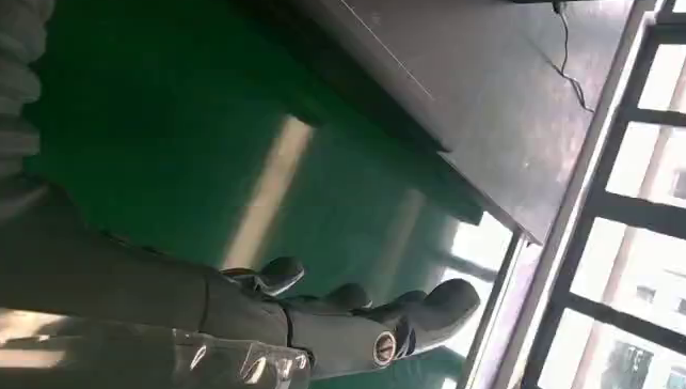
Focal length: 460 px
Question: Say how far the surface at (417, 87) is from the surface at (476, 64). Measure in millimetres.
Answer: 86

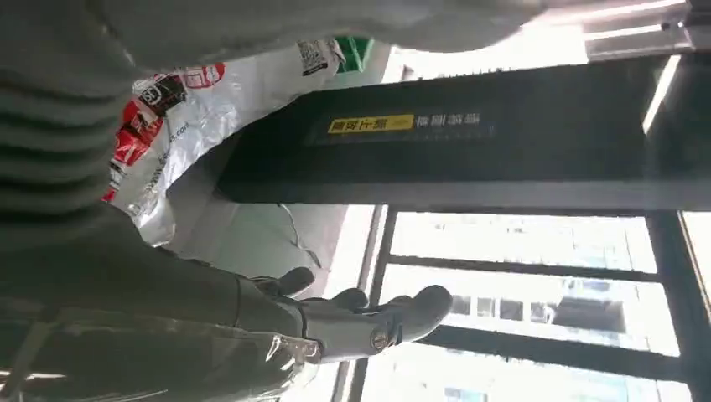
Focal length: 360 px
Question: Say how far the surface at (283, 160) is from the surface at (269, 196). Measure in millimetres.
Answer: 41

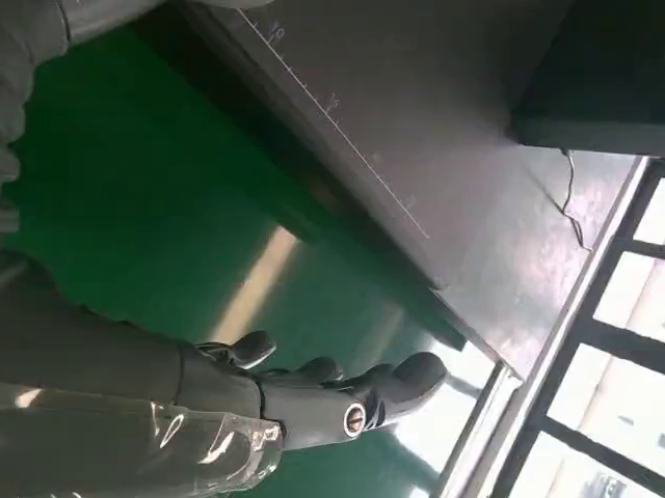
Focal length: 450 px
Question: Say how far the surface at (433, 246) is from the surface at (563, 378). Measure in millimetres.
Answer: 2427

